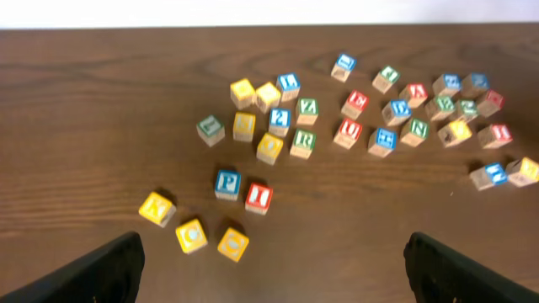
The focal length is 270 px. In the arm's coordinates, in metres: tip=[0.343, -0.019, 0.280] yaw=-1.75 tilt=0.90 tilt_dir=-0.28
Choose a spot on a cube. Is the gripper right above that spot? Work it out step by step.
Cube: pixel (157, 209)
Spot straight below the gripper: (241, 271)
Offset right in the picture ≈ -0.109 m
Offset up in the picture ≈ 0.071 m
Picture right, in the arm's axes = (cos(yaw), sin(yaw)) = (cos(-1.75), sin(-1.75)) = (-0.178, -0.984)
Picture up, in the arm's axes = (-sin(yaw), cos(yaw)) = (0.984, -0.178)
Move = offset right · picture right + offset up · picture up = -0.109 · (-0.178, -0.984) + 0.071 · (0.984, -0.178) = (0.089, 0.095) m
New position = tip + move = (0.343, -0.019) + (0.089, 0.095) = (0.432, 0.076) m
Distance to move = √(0.089² + 0.095²) = 0.130 m
Lined up (within 0.02 m)? 0.130 ≥ 0.02, so no
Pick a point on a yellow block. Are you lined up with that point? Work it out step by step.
Yellow block: pixel (189, 231)
Spot straight below the gripper: (241, 271)
Offset right in the picture ≈ -0.067 m
Offset up in the picture ≈ 0.044 m
Picture right, in the arm's axes = (cos(yaw), sin(yaw)) = (cos(-1.75), sin(-1.75)) = (-0.178, -0.984)
Picture up, in the arm's axes = (-sin(yaw), cos(yaw)) = (0.984, -0.178)
Move = offset right · picture right + offset up · picture up = -0.067 · (-0.178, -0.984) + 0.044 · (0.984, -0.178) = (0.055, 0.058) m
New position = tip + move = (0.343, -0.019) + (0.055, 0.058) = (0.398, 0.039) m
Distance to move = √(0.055² + 0.058²) = 0.080 m
Lined up (within 0.02 m)? 0.080 ≥ 0.02, so no
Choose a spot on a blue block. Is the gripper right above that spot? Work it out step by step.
Blue block: pixel (229, 178)
Spot straight below the gripper: (241, 271)
Offset right in the picture ≈ -0.023 m
Offset up in the picture ≈ 0.116 m
Picture right, in the arm's axes = (cos(yaw), sin(yaw)) = (cos(-1.75), sin(-1.75)) = (-0.178, -0.984)
Picture up, in the arm's axes = (-sin(yaw), cos(yaw)) = (0.984, -0.178)
Move = offset right · picture right + offset up · picture up = -0.023 · (-0.178, -0.984) + 0.116 · (0.984, -0.178) = (0.118, 0.002) m
New position = tip + move = (0.343, -0.019) + (0.118, 0.002) = (0.461, -0.017) m
Distance to move = √(0.118² + 0.002²) = 0.118 m
Lined up (within 0.02 m)? 0.118 ≥ 0.02, so no
